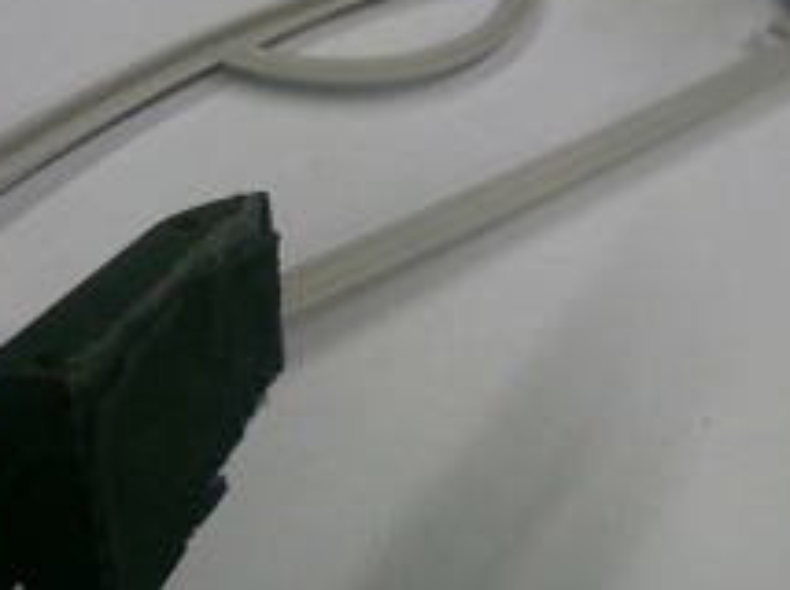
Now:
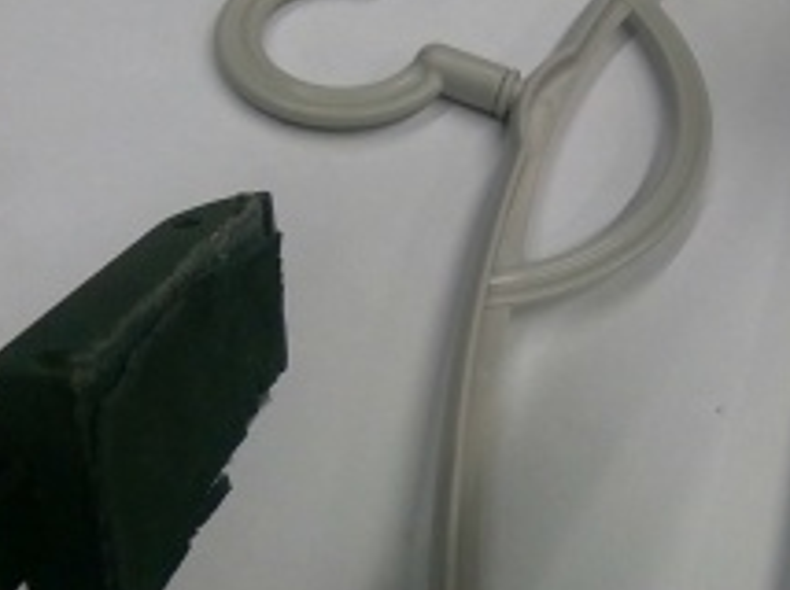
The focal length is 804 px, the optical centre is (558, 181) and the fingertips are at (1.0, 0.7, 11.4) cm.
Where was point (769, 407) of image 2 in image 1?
[750, 416]
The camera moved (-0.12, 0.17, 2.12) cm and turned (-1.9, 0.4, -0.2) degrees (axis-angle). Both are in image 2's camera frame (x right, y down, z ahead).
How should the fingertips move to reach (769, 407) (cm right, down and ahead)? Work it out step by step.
Match in image 1: (750, 416)
Lens distortion: small
With the camera's turn undone = (750, 416) rotated by (1.9, -0.4, 0.2) degrees = (742, 388)
Shift in x = 742 - 769 = -27 px
Pixels from centre = 742 - 558 = 184 px
Depth = (focal length * move right - pixels from centre * move ahead) / shift = (804 * (-0.12) - 184 * 2.12) / (-27) = (-96.48 - 390.08) / (-27) = -486.56 / (-27) = 18.0 cm
Right of the camera = (x - centre x) * depth / focal length = (769 - 558) * 18.0 / 804 = 4.7 cm
Down from the camera = (y - centre y) * depth / focal length = (407 - 181) * 18.0 / 804 = 5.1 cm
From the fingertips = (right, down, depth) - fingertips = (4.7, 5.1, 18.0) - (1.0, 0.7, 11.4) = (3.7, 4.4, 6.6) cm
Between the fingers? no
